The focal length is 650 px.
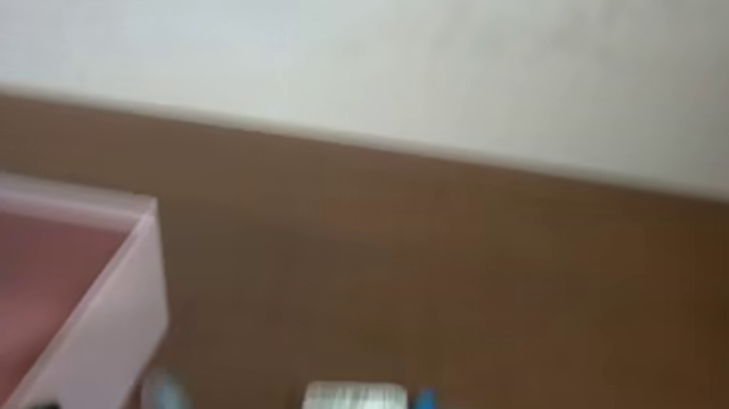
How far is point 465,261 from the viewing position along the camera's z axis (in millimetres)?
507

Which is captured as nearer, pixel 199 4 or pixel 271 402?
pixel 271 402

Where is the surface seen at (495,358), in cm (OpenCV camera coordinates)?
(8.7, 10.1, 42.3)

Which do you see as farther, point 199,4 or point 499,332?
point 199,4

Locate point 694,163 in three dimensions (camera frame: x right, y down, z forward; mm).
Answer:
(326, -40, 625)

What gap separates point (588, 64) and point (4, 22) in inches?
22.39

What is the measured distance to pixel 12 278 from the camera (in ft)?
1.373

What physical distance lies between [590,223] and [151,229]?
38.3 centimetres

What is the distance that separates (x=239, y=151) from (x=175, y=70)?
113 mm

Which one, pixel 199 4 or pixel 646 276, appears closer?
pixel 646 276

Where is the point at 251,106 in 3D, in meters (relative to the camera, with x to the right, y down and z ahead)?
(-0.114, -0.100, 0.658)

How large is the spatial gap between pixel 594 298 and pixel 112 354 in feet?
1.113

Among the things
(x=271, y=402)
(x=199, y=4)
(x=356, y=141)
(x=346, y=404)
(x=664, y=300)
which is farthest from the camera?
(x=356, y=141)

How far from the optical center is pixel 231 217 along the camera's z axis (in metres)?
0.526

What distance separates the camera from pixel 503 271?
0.502 m

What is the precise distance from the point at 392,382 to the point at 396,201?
206 millimetres

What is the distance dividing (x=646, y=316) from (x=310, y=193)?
0.289 meters

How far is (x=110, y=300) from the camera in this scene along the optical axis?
326 millimetres

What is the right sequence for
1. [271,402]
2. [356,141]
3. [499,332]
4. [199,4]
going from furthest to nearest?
[356,141], [199,4], [499,332], [271,402]

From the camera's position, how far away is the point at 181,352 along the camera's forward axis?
0.402 metres

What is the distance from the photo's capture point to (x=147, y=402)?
1.132 ft

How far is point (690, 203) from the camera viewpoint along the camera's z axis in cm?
61.9

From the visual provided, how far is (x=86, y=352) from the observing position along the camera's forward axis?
309 millimetres
